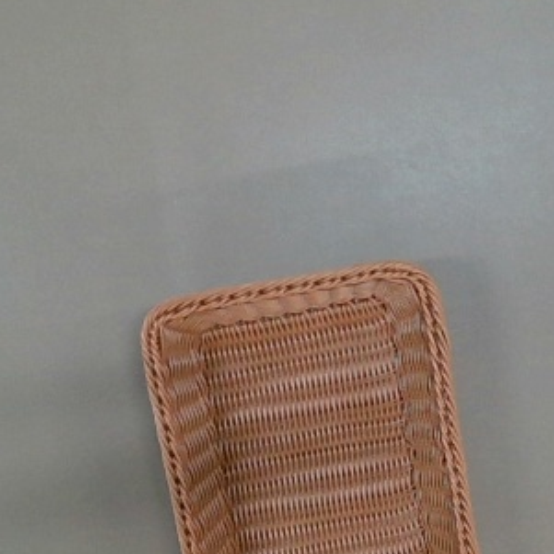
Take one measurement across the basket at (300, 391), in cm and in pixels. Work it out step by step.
Actual size ≈ 24.3 cm
Edges: (173, 499), (461, 450)
Size in pixels = sqrt((461 - 173)^2 + (499 - 450)^2) = 292 px
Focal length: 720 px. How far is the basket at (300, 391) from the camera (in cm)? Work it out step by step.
Depth = focal length * actual size / size in pixels = 720 * 24.3 / 292 = 59.9 cm
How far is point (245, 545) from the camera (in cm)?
65.3
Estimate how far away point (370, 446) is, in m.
0.643
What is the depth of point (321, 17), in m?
0.610
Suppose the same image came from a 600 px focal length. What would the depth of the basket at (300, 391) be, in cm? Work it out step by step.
Depth = focal length * actual size / size in pixels = 600 * 24.3 / 292 = 49.9 cm
